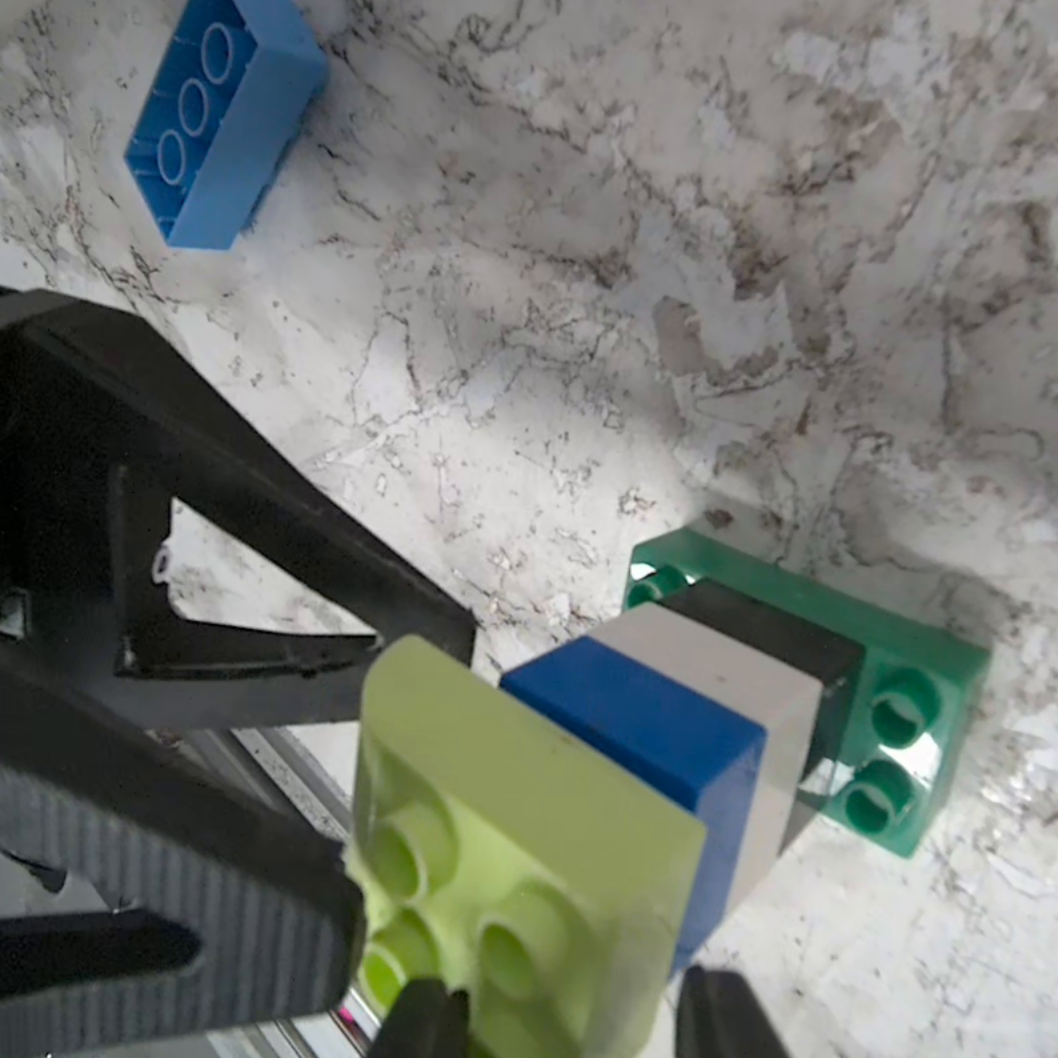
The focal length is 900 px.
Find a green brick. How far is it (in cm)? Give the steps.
Location: (521, 860)
Edges: (357, 815), (655, 1009)
Apparent size = √((655 - 357)² + (1009 - 815)²) = 356 px
True size ≈ 3.9 cm
Depth = focal length × true size / apparent size = 900 × 3.9 / 356 = 9.9 cm
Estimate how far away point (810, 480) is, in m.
0.170
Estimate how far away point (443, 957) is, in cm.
10.0
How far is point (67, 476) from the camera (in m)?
0.127
